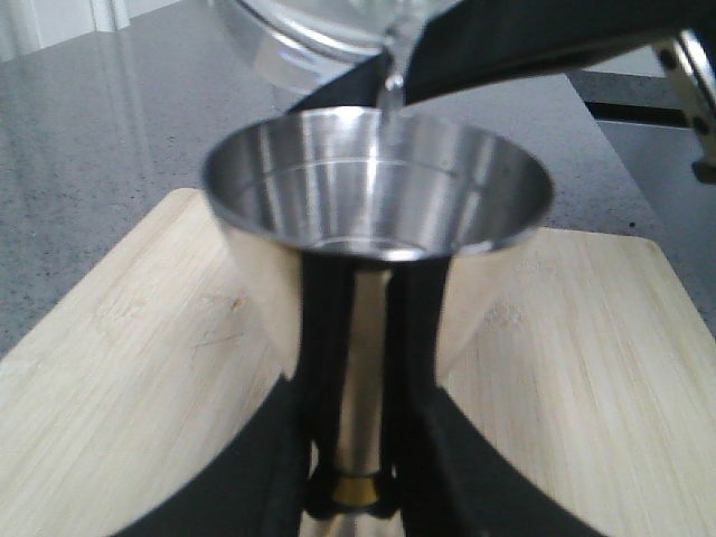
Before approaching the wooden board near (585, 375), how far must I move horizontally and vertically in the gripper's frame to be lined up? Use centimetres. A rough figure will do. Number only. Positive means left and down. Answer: -9, 5
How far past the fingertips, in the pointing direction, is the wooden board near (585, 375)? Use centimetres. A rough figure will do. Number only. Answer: 9
